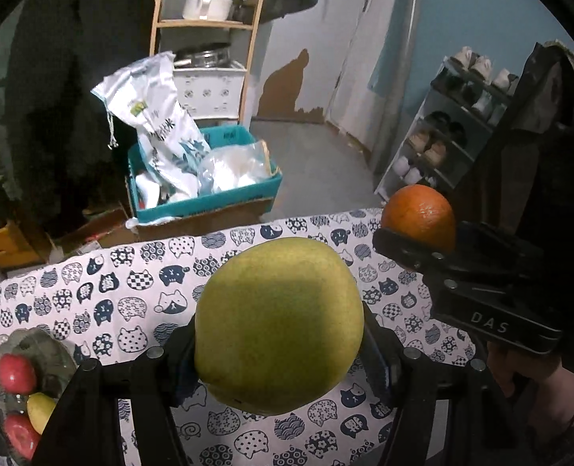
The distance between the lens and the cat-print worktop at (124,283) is 290 millimeters.
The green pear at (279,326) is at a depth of 74 millimeters.
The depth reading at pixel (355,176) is 1410 millimeters.
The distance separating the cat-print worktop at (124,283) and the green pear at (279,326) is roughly 319 millimeters.
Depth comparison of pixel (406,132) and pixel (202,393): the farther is pixel (406,132).
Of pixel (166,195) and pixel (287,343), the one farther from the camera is pixel (166,195).
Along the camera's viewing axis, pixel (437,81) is 770 millimeters out.
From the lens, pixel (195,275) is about 349 millimeters away.
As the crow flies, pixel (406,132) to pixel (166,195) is 1365 millimeters.
